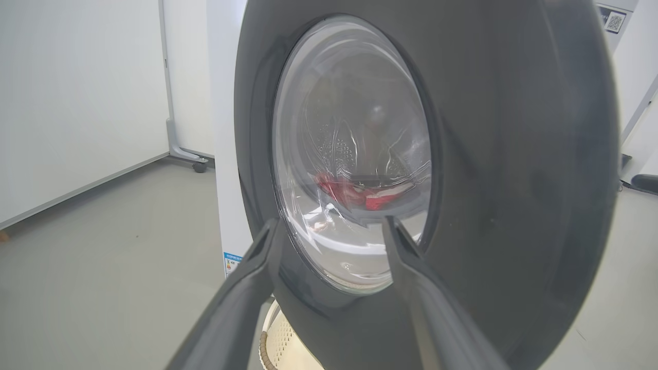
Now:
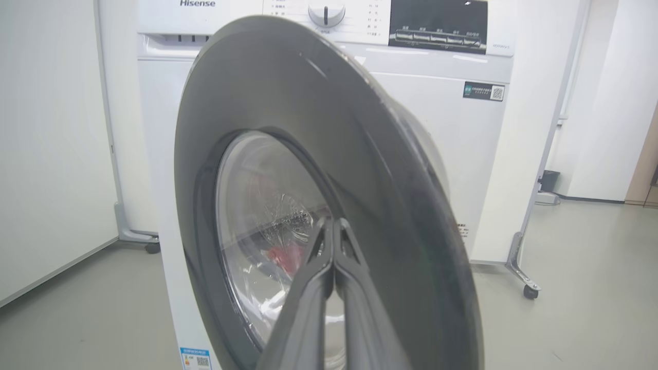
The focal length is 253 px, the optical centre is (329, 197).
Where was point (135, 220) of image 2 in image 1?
[185, 139]
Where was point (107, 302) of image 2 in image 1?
[159, 208]
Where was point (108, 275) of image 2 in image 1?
[159, 185]
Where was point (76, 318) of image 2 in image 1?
[132, 217]
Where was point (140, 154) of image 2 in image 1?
[191, 72]
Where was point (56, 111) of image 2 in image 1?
[115, 15]
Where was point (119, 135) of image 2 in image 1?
[172, 49]
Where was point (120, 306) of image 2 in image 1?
[170, 213]
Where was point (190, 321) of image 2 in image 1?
[235, 230]
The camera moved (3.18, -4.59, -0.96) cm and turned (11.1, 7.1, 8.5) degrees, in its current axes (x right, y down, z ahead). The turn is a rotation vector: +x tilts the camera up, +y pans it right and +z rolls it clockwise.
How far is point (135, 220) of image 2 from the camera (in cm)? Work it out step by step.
Same point in image 1: (185, 139)
Lens distortion: small
Corrected for the turn = (185, 139) rotated by (-11.1, -7.1, -8.5) degrees = (139, 212)
Disparity in y = 212 - 220 = -8 px, too small to triangulate
Depth ≈ 112.9 cm
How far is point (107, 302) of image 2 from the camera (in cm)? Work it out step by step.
Same point in image 1: (159, 208)
Lens distortion: too large to triangulate
Depth ≈ 81.3 cm
